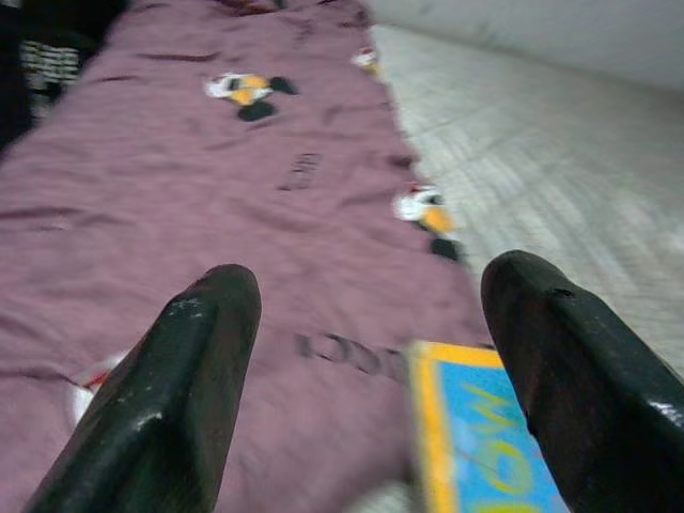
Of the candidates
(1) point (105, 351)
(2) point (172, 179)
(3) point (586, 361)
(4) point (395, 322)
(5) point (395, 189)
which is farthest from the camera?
(5) point (395, 189)

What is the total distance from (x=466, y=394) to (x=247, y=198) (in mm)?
269

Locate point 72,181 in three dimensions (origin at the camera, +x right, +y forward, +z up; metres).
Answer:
(-0.248, 0.396, 0.068)

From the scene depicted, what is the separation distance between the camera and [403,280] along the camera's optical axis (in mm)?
376

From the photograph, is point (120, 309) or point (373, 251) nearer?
point (120, 309)

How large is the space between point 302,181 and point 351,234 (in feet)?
0.325

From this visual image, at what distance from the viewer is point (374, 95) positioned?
725mm

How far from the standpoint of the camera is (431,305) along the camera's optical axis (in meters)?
0.354

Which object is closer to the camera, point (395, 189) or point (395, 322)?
point (395, 322)

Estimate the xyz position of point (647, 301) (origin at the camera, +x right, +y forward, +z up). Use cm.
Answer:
(34.0, 48.8, -5.2)

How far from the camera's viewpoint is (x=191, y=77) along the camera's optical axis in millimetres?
620

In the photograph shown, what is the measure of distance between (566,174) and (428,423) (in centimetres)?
59.5

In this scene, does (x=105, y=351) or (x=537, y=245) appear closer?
(x=105, y=351)

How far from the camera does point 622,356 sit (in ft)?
0.201

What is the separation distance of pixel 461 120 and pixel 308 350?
25.71 inches

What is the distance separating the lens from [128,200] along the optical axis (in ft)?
1.269

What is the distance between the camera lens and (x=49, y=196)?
37.5 cm

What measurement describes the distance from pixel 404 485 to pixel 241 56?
0.680 m

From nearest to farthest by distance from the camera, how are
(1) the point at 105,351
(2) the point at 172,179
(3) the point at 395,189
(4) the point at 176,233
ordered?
1. (1) the point at 105,351
2. (4) the point at 176,233
3. (2) the point at 172,179
4. (3) the point at 395,189

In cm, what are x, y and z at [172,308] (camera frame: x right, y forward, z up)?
(-2.9, 7.3, -0.9)

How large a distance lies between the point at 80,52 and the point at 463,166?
779 millimetres

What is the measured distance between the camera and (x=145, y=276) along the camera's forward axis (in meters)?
0.324

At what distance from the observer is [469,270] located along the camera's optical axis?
1.480 feet
